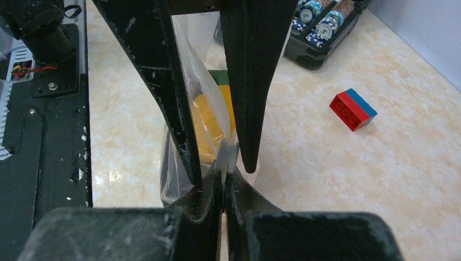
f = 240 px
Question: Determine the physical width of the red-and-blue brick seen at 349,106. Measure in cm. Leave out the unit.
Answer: 6.8

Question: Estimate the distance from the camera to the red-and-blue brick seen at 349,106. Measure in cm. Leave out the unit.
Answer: 39.7

